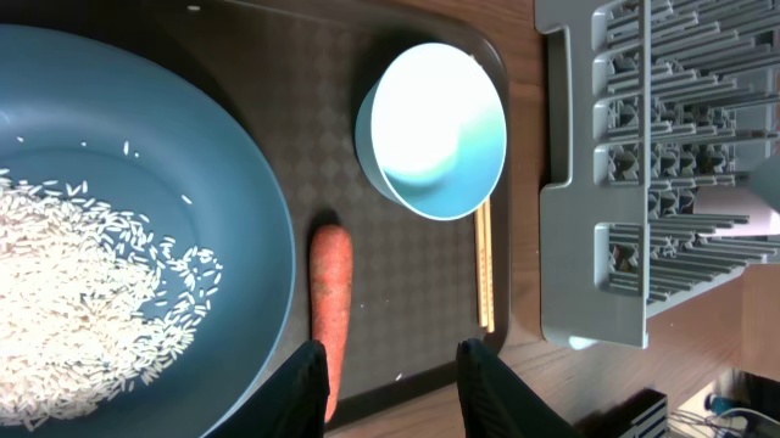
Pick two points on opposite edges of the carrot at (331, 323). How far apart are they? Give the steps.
Real size ~ 2.3 cm
Edges: (312, 323), (347, 323)
Apparent size = 347 - 312 = 35 px
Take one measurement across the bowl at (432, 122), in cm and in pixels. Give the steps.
Real size ~ 10.8 cm
Edges: (368, 93), (502, 166)
Apparent size = sqrt((502 - 368)**2 + (166 - 93)**2) = 153 px
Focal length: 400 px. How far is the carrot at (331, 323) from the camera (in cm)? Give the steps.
Distance from the camera = focal length * real size / apparent size = 400 * 2.3 / 35 = 26.3 cm
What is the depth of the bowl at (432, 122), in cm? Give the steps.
Distance from the camera = focal length * real size / apparent size = 400 * 10.8 / 153 = 28.2 cm
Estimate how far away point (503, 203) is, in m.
0.372
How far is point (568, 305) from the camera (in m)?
0.388
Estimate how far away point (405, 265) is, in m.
0.316
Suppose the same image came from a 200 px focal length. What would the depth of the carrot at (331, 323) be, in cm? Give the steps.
Distance from the camera = focal length * real size / apparent size = 200 * 2.3 / 35 = 13.1 cm
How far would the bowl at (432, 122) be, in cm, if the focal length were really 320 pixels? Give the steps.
Distance from the camera = focal length * real size / apparent size = 320 * 10.8 / 153 = 22.6 cm
